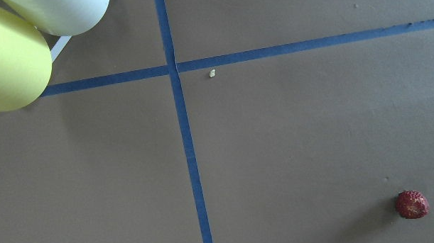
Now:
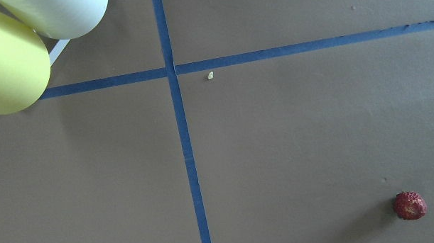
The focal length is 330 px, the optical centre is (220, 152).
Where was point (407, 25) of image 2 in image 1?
[410, 24]
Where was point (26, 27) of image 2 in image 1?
[27, 23]
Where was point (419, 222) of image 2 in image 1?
[421, 221]
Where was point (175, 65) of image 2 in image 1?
[177, 63]
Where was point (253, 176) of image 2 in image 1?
[255, 175]
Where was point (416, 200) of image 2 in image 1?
[418, 199]
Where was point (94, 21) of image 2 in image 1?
[96, 18]
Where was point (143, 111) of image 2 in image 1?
[145, 109]
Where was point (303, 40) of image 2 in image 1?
[305, 38]
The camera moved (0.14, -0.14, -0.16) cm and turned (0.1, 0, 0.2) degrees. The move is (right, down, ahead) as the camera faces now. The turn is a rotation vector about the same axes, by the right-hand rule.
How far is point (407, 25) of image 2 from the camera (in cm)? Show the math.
Same point in image 1: (410, 24)
Lens distortion: small
Without the rotation = (410, 24) rotated by (-0.1, 0, -0.2) degrees = (409, 24)
Shift in x = 409 − 407 = 2 px, too small to triangulate
Depth by eye ≈ 36.2 cm
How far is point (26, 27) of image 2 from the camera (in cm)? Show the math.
Same point in image 1: (27, 23)
Lens distortion: small
Without the rotation = (27, 23) rotated by (-0.1, 0, -0.2) degrees = (27, 24)
Shift in y = 24 − 27 = -3 px, too small to triangulate
Depth by eye ≈ 23.9 cm
